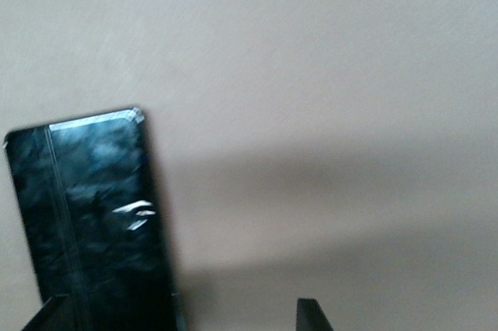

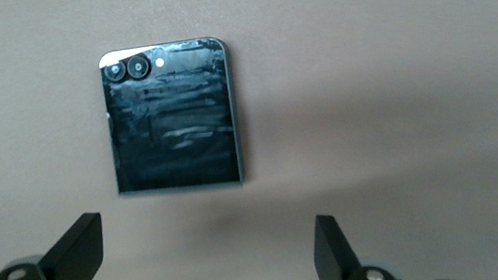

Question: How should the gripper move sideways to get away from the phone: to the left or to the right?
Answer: Right

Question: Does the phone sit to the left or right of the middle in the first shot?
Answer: Left

